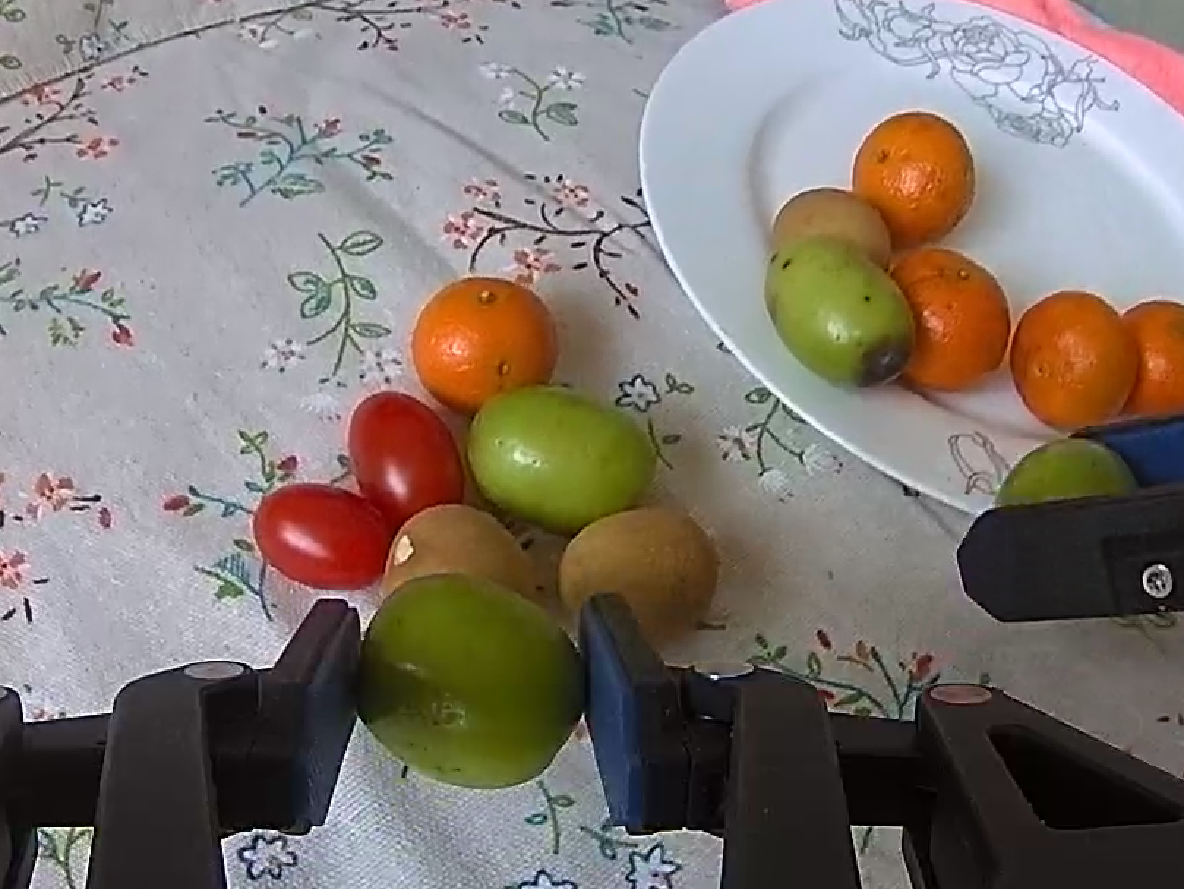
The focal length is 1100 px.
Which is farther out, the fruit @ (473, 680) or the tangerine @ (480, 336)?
The tangerine is more distant.
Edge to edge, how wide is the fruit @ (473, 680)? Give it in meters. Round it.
0.03 meters or so.
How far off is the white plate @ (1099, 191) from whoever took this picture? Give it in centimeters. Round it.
Approximately 29 centimeters.
